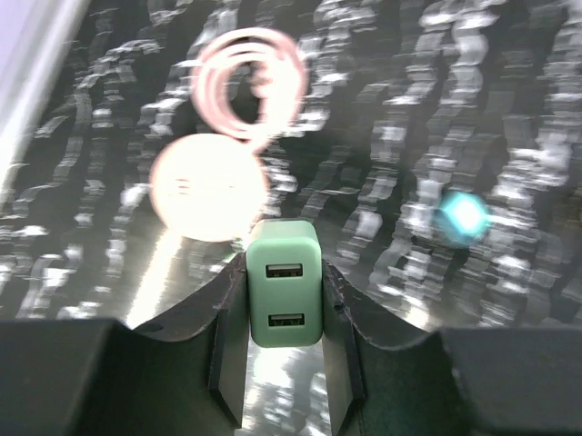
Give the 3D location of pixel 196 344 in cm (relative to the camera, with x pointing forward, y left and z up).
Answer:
(6.5, 1.8, -2.3)

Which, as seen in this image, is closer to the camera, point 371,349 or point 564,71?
point 371,349

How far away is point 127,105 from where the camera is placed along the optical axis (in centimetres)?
34.5

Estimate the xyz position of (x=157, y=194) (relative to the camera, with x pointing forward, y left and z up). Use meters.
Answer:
(0.325, 0.124, 0.024)

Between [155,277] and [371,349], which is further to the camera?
[155,277]

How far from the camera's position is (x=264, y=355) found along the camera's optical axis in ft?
1.214

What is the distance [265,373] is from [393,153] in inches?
10.71

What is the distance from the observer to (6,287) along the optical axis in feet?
1.093

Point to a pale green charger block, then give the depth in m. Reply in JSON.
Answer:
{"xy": [284, 301], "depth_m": 0.126}

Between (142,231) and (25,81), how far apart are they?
17.7cm

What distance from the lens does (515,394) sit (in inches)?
1.21

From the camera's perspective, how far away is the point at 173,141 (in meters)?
0.352

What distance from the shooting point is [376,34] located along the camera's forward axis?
38.0 cm

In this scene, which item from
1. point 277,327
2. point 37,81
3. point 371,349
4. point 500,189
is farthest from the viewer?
point 500,189

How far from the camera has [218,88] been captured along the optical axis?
1.163 feet

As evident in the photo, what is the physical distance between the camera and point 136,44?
1.134 ft

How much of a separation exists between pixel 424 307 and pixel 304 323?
0.308 m

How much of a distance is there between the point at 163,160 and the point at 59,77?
132mm
